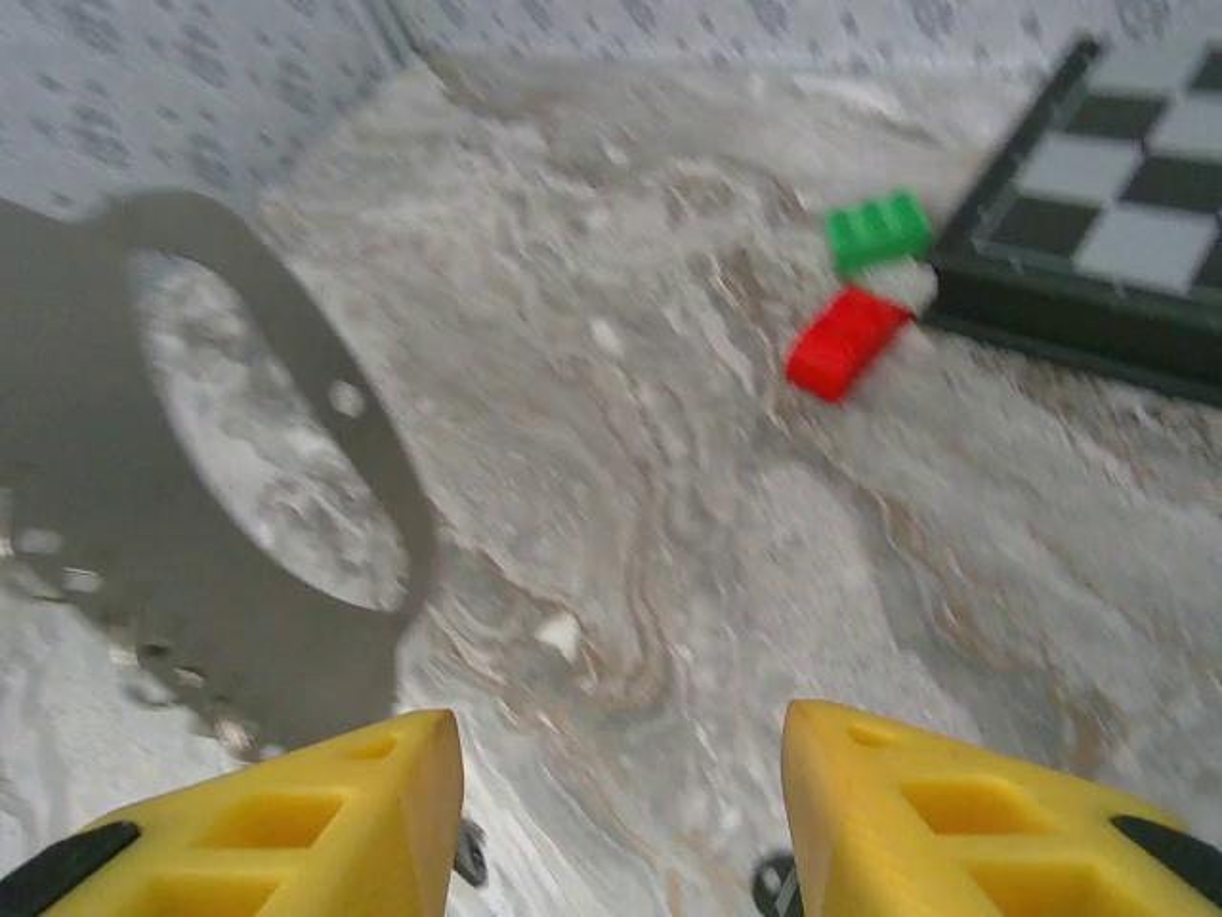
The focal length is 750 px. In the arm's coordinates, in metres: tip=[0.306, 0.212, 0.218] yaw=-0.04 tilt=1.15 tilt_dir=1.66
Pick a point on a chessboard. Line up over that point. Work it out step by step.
Chessboard: pixel (1127, 209)
Where the gripper would land: below the image
Offset right in the image ≈ 0.187 m
Offset up in the image ≈ 0.248 m
Image right, in the arm's axes = (cos(yaw), sin(yaw)) = (cos(-0.04), sin(-0.04)) = (0.999, -0.040)
Image up, in the arm's axes = (-sin(yaw), cos(yaw)) = (0.040, 0.999)
Move = offset right × image right + offset up × image up = 0.187 × (0.999, -0.040) + 0.248 × (0.040, 0.999) = (0.197, 0.240) m
New position = tip + move = (0.306, 0.212) + (0.197, 0.240) = (0.503, 0.452) m
Length of the move = √(0.197² + 0.240²) = 0.310 m
Lined up before moving (within 0.02 m)? 0.310 ≥ 0.02, so no
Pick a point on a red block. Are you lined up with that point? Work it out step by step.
Red block: pixel (848, 344)
Where the gripper would land: below the image
Offset right in the image ≈ 0.064 m
Offset up in the image ≈ 0.228 m
Image right, in the arm's axes = (cos(yaw), sin(yaw)) = (cos(-0.04), sin(-0.04)) = (0.999, -0.040)
Image up, in the arm's axes = (-sin(yaw), cos(yaw)) = (0.040, 0.999)
Move = offset right × image right + offset up × image up = 0.064 × (0.999, -0.040) + 0.228 × (0.040, 0.999) = (0.073, 0.225) m
New position = tip + move = (0.306, 0.212) + (0.073, 0.225) = (0.379, 0.437) m
Length of the move = √(0.073² + 0.225²) = 0.237 m
Lined up (within 0.02 m)? 0.237 ≥ 0.02, so no
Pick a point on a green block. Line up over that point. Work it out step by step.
Green block: pixel (879, 230)
Where the gripper would land: below the image
Offset right in the image ≈ 0.094 m
Offset up in the image ≈ 0.298 m
Image right, in the arm's axes = (cos(yaw), sin(yaw)) = (cos(-0.04), sin(-0.04)) = (0.999, -0.040)
Image up, in the arm's axes = (-sin(yaw), cos(yaw)) = (0.040, 0.999)
Move = offset right × image right + offset up × image up = 0.094 × (0.999, -0.040) + 0.298 × (0.040, 0.999) = (0.106, 0.294) m
New position = tip + move = (0.306, 0.212) + (0.106, 0.294) = (0.412, 0.506) m
Length of the move = √(0.106² + 0.294²) = 0.313 m
Lined up before moving (within 0.02 m)? 0.313 ≥ 0.02, so no
